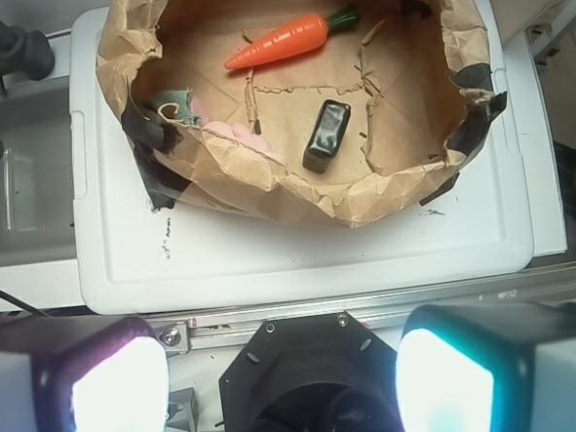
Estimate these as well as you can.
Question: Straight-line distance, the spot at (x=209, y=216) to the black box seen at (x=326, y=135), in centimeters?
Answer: 11.9 centimeters

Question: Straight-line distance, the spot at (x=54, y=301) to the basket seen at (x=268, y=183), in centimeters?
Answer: 24.7 centimeters

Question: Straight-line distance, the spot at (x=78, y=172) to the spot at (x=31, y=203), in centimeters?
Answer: 7.1 centimeters

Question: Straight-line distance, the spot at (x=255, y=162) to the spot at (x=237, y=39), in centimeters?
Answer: 18.4 centimeters

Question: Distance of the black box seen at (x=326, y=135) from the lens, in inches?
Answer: 9.8 inches

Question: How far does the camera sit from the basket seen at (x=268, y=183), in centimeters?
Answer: 16.6 centimeters

